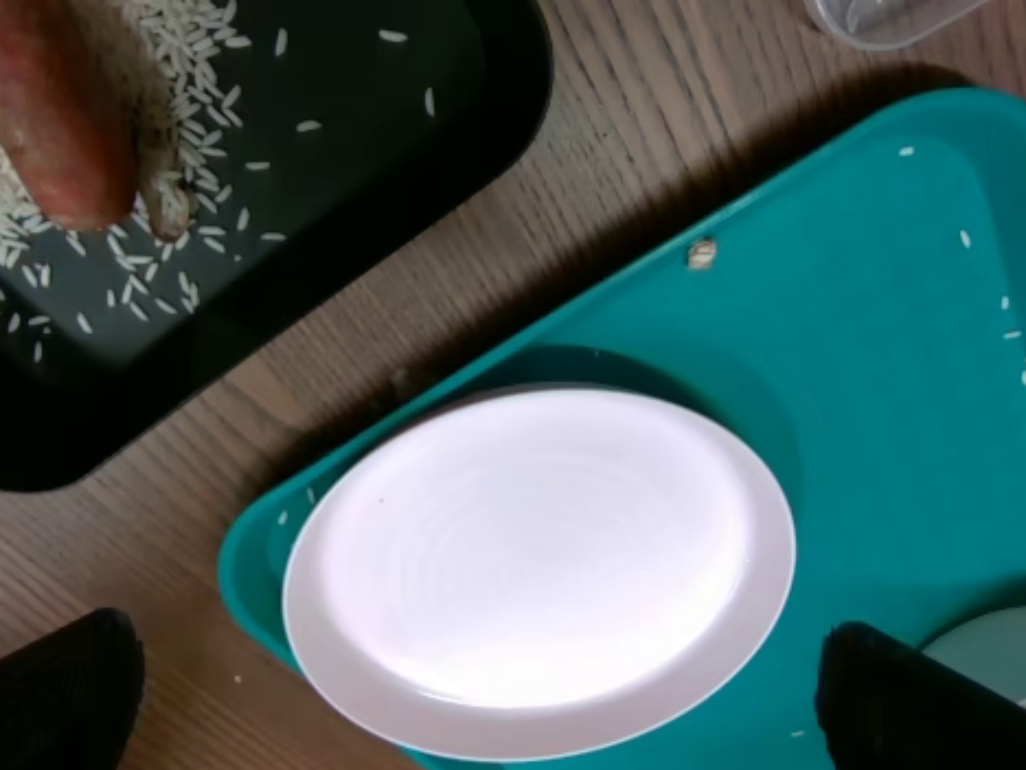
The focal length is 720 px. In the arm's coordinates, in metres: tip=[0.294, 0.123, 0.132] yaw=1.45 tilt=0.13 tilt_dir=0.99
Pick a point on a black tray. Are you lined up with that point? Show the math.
Black tray: at (14, 420)
Where the gripper would land: (425, 279)
Error right in the picture ≈ -0.122 m
Error up in the picture ≈ -0.032 m
Picture right, in the arm's axes = (cos(yaw), sin(yaw)) = (cos(1.45), sin(1.45)) = (0.121, 0.993)
Picture up, in the arm's axes = (-sin(yaw), cos(yaw)) = (-0.993, 0.121)
Move = error right · picture right + error up · picture up = -0.122 · (0.121, 0.993) + (-0.032) · (-0.993, 0.121) = (0.017, -0.125) m
Target = tip + move = (0.294, 0.123) + (0.017, -0.125) = (0.311, -0.002) m
Length of the move = √(0.017² + (-0.125)²) = 0.126 m
Lined up (within 0.02 m)? 0.126 ≥ 0.02, so no
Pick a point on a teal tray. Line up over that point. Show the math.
Teal tray: at (834, 343)
Where the gripper would land: (425, 279)
Error right in the picture ≈ 0.137 m
Error up in the picture ≈ -0.026 m
Picture right, in the arm's axes = (cos(yaw), sin(yaw)) = (cos(1.45), sin(1.45)) = (0.121, 0.993)
Picture up, in the arm's axes = (-sin(yaw), cos(yaw)) = (-0.993, 0.121)
Move = error right · picture right + error up · picture up = 0.137 · (0.121, 0.993) + (-0.026) · (-0.993, 0.121) = (0.042, 0.133) m
Target = tip + move = (0.294, 0.123) + (0.042, 0.133) = (0.336, 0.256) m
Length of the move = √(0.042² + 0.133²) = 0.139 m
Already lined up (within 0.02 m)? 0.139 ≥ 0.02, so no
